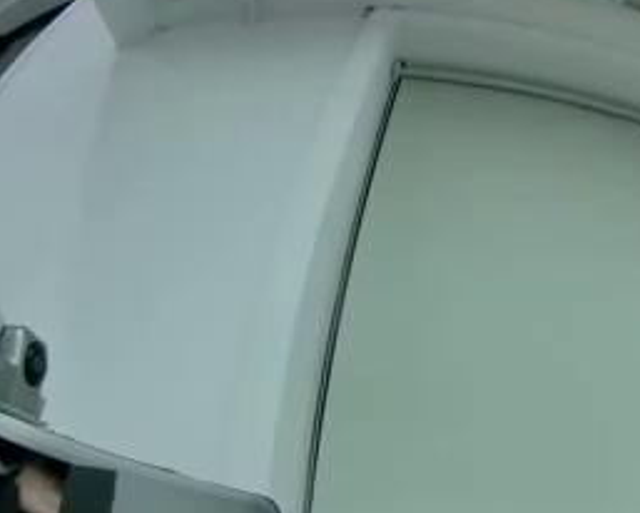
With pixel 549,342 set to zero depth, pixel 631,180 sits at 24.7 centimeters.
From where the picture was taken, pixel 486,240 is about 104.9 centimeters away.
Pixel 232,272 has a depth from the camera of 96.9 centimeters.
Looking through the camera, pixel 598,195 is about 107.2 centimeters away.
